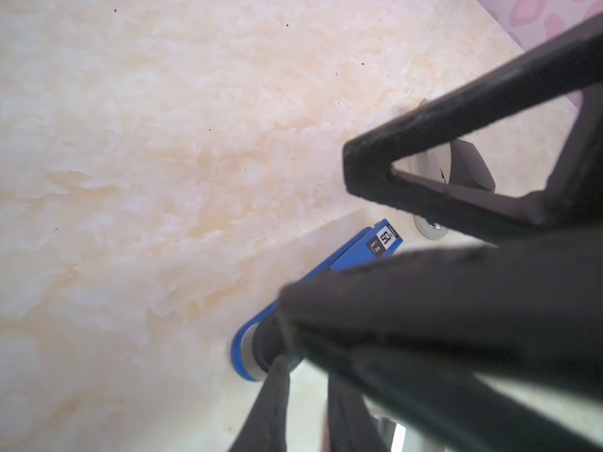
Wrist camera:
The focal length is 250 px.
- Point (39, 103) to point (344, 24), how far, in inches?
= 14.2
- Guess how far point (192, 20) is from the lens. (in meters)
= 0.293
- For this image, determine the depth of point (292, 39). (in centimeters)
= 32.2
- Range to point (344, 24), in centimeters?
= 36.3
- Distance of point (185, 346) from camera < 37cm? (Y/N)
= Y
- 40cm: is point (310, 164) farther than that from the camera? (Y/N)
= N
